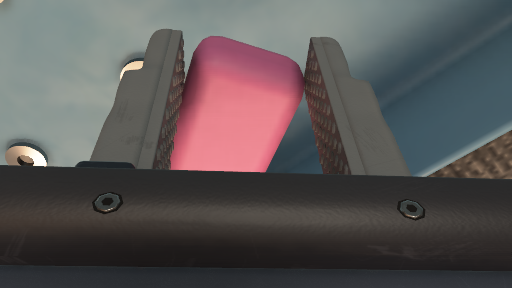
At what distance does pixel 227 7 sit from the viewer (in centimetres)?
22.1

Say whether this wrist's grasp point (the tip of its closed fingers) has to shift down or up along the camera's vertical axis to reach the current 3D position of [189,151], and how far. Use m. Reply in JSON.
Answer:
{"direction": "down", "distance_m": 0.034}

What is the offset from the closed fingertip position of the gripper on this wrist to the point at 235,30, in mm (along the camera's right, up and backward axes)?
(-7, 27, -68)

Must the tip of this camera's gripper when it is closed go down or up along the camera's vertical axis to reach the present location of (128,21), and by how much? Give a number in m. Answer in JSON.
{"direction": "up", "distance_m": 0.031}

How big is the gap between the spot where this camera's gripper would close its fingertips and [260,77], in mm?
21

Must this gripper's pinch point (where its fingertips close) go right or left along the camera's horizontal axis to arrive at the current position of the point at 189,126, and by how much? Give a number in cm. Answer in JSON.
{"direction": "left", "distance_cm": 1.9}

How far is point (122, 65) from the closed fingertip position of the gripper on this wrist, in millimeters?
104

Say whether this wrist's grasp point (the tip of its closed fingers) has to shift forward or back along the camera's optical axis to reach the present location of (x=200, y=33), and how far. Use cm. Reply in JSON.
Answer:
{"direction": "forward", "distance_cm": 6.8}

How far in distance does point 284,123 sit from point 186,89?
36 mm

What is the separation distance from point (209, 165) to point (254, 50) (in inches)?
1.80

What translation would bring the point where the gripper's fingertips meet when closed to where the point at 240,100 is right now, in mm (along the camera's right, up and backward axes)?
(-1, -17, 15)

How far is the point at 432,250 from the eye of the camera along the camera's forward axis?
68 millimetres

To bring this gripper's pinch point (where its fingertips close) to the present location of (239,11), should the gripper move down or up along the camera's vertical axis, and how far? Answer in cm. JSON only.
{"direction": "up", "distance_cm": 3.5}

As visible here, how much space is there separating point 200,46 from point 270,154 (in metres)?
0.047

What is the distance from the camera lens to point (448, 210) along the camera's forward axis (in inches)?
2.96

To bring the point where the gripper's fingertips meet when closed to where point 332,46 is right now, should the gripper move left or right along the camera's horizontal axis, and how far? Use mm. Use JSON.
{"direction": "right", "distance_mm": 30}

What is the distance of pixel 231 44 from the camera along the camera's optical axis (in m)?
0.146

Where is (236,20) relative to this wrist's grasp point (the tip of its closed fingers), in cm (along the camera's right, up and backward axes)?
(-0.6, 3.2, -6.4)

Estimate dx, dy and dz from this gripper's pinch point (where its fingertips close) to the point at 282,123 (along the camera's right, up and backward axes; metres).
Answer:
(0.013, -0.024, 0.007)

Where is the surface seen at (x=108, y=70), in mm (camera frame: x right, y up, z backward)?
(-80, 40, -240)
